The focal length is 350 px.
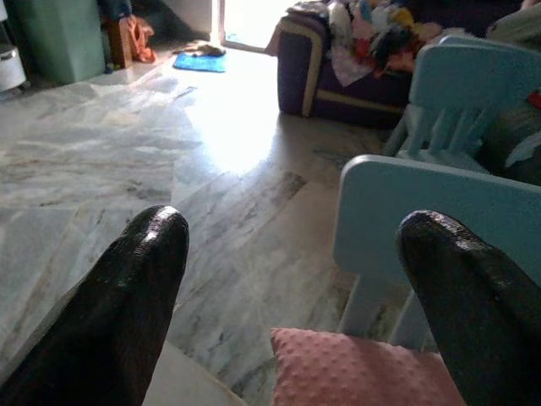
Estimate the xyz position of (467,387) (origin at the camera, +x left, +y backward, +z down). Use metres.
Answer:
(-0.041, -0.074, 0.039)

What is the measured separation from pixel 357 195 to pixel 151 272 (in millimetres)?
434

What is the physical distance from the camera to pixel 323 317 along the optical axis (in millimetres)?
1020

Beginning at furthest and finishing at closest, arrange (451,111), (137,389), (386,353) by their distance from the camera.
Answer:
1. (451,111)
2. (386,353)
3. (137,389)

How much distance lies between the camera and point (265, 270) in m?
1.136

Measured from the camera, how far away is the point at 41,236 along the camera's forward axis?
1.137 metres

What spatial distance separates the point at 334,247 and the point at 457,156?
0.977 m

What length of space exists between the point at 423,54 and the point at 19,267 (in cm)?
136.5

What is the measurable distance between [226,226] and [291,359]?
765 millimetres

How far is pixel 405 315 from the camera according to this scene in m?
0.586

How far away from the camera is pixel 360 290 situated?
571mm

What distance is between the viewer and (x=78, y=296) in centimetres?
6.4

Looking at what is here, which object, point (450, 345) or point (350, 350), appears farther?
point (350, 350)

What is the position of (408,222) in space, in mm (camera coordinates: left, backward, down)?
(-39, -100, 5)

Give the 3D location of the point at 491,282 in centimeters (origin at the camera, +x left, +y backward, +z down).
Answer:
(-4.3, -6.8, 1.6)

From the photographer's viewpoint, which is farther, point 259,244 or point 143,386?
point 259,244

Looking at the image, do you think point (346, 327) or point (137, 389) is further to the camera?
point (346, 327)

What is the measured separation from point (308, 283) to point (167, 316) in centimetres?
105.8

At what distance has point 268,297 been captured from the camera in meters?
1.056

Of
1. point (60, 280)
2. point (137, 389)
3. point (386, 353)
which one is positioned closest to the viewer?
point (137, 389)

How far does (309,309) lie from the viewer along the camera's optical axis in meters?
1.039

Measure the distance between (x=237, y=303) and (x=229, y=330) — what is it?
0.291ft

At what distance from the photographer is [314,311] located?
3.385 ft
